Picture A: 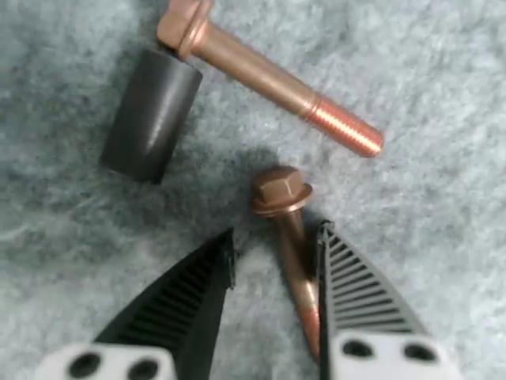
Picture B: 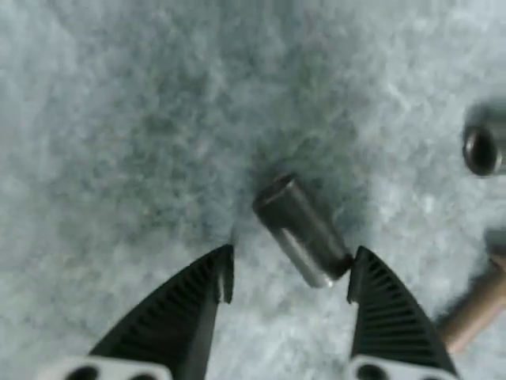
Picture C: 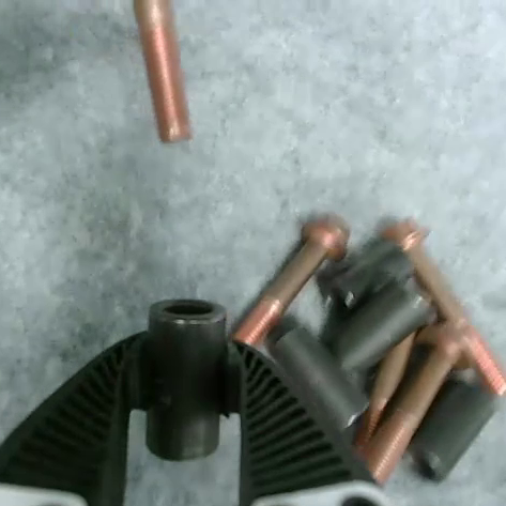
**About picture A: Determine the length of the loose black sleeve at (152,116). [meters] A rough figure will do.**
0.03m end to end.

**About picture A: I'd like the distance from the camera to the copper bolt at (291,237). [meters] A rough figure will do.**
The depth is 0.11m.

